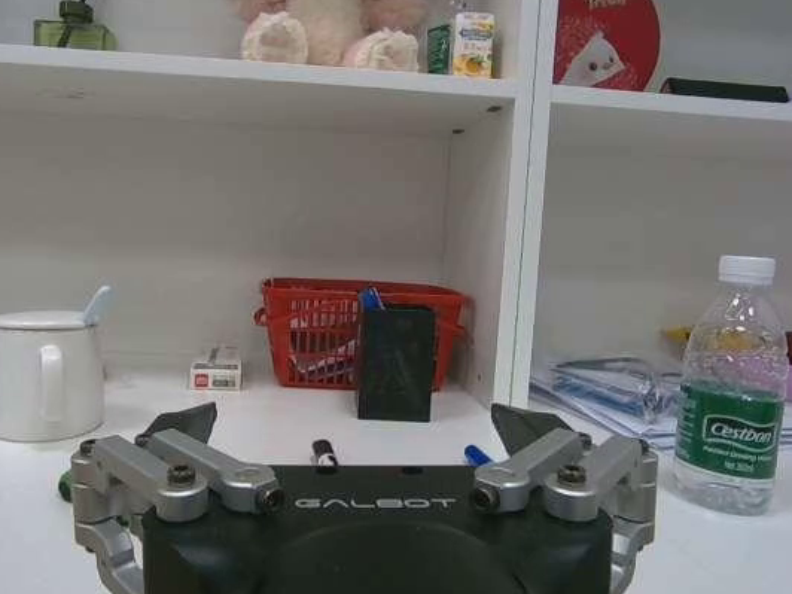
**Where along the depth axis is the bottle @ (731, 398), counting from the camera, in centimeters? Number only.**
38.4

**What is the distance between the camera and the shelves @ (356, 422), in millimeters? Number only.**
547

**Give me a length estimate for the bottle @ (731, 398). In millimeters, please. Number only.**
174

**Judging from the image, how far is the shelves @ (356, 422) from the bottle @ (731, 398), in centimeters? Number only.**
29.7

